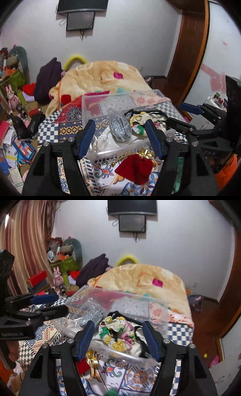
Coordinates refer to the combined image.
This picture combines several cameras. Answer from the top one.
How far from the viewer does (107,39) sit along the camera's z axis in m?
1.255

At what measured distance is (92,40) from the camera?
1.172m

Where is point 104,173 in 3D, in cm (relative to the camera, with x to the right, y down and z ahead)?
(-3.7, 17.3, 15.6)

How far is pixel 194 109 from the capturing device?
0.486ft

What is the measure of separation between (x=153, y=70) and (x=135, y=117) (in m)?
2.068

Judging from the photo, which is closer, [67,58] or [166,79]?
[67,58]

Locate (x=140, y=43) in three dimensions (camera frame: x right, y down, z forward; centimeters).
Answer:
(36.5, -99.8, 149.1)

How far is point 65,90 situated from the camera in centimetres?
54.2

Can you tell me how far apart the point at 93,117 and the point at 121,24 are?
1514 mm

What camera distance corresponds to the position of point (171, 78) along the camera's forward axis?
212.3cm

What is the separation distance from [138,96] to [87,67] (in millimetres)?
573

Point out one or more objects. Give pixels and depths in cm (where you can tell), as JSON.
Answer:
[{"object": "red velvet pouch", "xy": [135, 167], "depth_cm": 16.3}, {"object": "clear plastic bin", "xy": [90, 105]}, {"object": "clear bag", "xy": [119, 128]}, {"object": "wooden door", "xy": [187, 60], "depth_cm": 155.3}, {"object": "peach blanket", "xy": [102, 77], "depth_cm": 69.6}, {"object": "floral fabric scrunchie", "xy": [140, 120], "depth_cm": 22.1}]

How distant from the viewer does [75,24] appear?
0.855 m

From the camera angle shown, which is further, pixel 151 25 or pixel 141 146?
pixel 151 25

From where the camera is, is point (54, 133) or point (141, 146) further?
point (54, 133)

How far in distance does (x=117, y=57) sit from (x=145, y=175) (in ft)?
5.345

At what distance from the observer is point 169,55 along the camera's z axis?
1.934 m

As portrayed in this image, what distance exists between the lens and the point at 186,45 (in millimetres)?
1446
